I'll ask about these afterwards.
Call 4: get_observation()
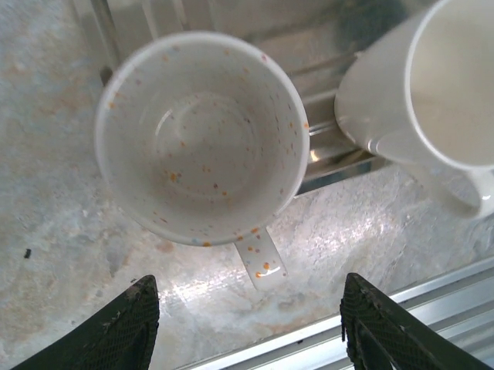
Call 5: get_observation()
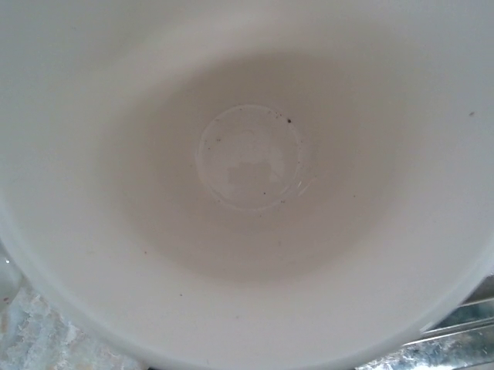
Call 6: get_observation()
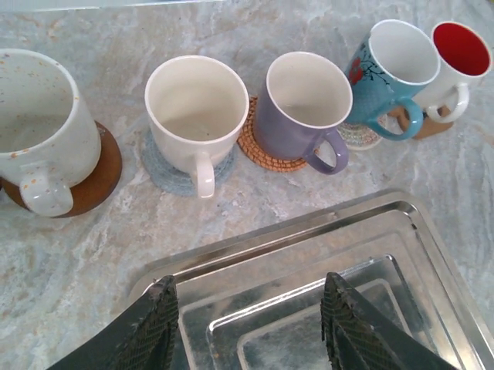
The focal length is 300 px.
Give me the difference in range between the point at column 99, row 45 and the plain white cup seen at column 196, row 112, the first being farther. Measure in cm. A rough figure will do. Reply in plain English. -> About 5 cm.
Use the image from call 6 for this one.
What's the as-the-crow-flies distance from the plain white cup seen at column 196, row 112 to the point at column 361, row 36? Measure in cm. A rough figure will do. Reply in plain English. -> It's about 31 cm.
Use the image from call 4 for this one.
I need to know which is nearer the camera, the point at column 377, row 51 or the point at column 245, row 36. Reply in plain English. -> The point at column 377, row 51 is nearer the lens.
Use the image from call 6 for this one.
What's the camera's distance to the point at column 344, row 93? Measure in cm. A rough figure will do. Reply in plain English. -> 30 cm or so.
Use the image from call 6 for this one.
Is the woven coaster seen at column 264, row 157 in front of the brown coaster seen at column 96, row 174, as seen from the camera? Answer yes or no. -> no
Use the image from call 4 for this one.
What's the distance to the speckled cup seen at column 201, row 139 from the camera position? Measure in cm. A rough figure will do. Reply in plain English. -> Around 22 cm.
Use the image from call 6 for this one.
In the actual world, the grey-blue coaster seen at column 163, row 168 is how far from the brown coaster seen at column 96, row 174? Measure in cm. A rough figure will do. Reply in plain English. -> Around 6 cm, point to point.
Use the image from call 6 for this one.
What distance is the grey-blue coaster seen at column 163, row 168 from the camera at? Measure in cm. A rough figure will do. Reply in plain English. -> It's about 32 cm away.
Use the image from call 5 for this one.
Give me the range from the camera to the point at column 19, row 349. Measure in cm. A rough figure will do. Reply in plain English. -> Estimated at 18 cm.
